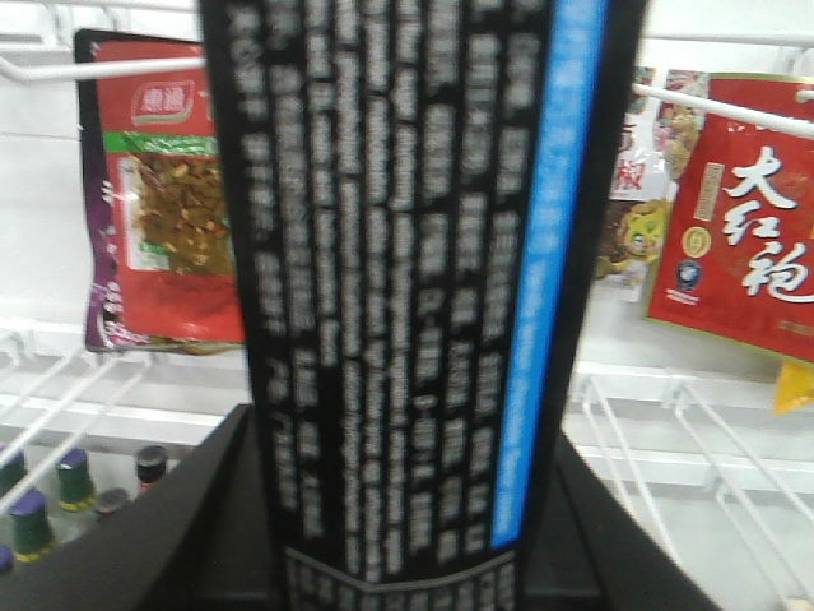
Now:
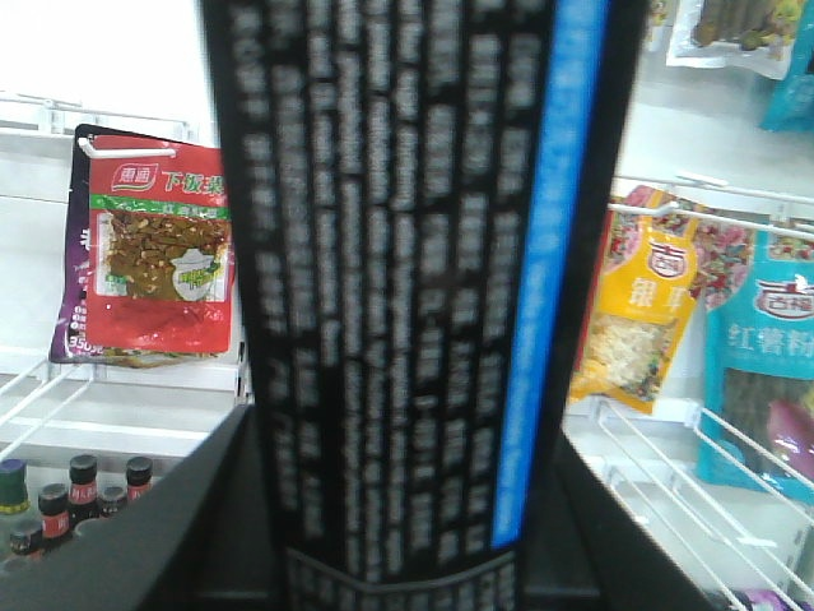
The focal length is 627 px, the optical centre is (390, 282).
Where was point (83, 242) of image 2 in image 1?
[106, 198]
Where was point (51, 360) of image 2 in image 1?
[88, 348]
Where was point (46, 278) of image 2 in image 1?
[85, 239]
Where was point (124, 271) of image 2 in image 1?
[162, 237]
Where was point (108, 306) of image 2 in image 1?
[148, 284]
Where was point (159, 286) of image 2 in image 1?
[210, 256]
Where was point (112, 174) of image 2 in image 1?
[131, 99]
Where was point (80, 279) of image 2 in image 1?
[109, 248]
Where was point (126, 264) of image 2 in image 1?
[164, 228]
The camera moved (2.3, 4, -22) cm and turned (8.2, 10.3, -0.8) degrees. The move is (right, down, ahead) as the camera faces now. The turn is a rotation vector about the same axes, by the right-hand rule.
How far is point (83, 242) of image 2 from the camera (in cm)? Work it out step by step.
Match in image 1: (106, 198)
Lens distortion: small
Corrected for the turn = (106, 198) rotated by (-8.2, -10.3, 0.8) degrees = (-39, 279)
Disparity in x = -39 - 83 = -122 px
Pixels from centre = -39 - 390 = -429 px
Depth = (focal length * move right - pixels from centre * move ahead) / disparity = (627 * 2.3 - (-429) * (-22)) / (-122) = (1442.1 - 9438) / (-122) = -7995.9 / (-122) = 65.5 cm
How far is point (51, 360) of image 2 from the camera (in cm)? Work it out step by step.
Match in image 1: (88, 348)
Lens distortion: small
Corrected for the turn = (88, 348) rotated by (-8.2, -10.3, 0.8) degrees = (-79, 449)
Disparity in x = -79 - 51 = -130 px
Pixels from centre = -79 - 390 = -469 px
Depth = (focal length * move right - pixels from centre * move ahead) / disparity = (627 * 2.3 - (-469) * (-22)) / (-130) = (1442.1 - 10318) / (-130) = -8875.9 / (-130) = 68.3 cm
